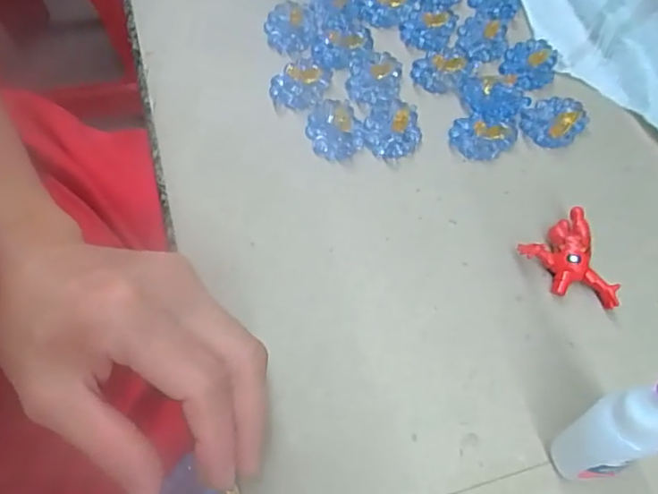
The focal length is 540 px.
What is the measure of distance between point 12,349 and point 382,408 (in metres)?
0.150

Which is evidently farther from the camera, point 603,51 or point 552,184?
point 603,51

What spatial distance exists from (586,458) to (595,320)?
78 millimetres

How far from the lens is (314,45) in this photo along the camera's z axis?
0.326 metres

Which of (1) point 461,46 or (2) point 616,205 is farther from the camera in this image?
(1) point 461,46

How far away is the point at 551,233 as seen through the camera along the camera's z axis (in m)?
0.269

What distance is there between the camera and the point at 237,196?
0.289 meters

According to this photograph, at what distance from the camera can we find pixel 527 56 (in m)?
0.317

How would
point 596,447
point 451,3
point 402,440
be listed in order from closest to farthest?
point 596,447
point 402,440
point 451,3

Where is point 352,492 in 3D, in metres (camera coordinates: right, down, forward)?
(0.010, 0.103, 0.226)

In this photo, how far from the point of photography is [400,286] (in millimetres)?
267

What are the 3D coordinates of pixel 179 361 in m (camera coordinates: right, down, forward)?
(-0.051, 0.039, 0.181)

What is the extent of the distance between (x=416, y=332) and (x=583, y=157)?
0.139m

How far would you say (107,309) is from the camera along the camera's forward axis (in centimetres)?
17.9

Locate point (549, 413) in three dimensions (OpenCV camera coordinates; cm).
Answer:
(9.9, 7.5, 24.2)

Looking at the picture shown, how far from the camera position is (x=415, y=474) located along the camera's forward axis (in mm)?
229

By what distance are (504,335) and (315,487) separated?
111 millimetres

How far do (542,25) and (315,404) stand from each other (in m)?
0.272

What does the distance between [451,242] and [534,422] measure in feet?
0.308

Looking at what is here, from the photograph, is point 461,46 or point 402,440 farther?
point 461,46

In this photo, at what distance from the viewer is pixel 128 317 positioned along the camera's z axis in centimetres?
17.9

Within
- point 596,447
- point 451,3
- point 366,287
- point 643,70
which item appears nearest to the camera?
point 596,447

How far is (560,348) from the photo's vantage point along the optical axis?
0.834 ft
